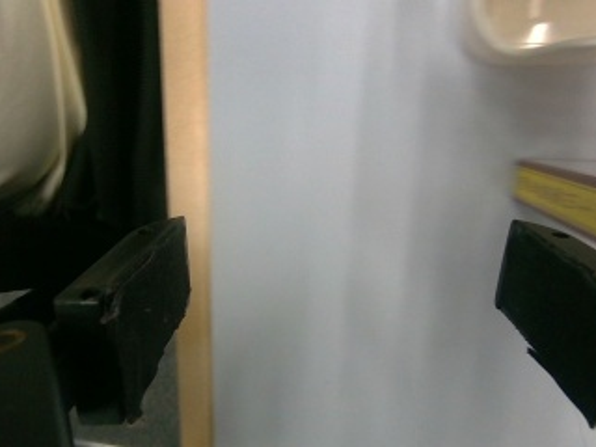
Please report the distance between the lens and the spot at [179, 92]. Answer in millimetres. The spot at [179, 92] sits 239 millimetres from the camera.
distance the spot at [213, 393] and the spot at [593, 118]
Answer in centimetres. The spot at [213, 393] and the spot at [593, 118] sit about 28.5 centimetres from each other.
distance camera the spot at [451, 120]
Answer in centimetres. The spot at [451, 120] sits 21.7 centimetres from the camera.
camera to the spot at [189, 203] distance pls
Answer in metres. The spot at [189, 203] appears at a camera distance of 0.257 metres.
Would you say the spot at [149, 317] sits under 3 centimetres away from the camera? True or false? False.
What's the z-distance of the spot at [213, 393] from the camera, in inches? Seen from the camera, the spot at [213, 393] lies at a depth of 11.1 inches.
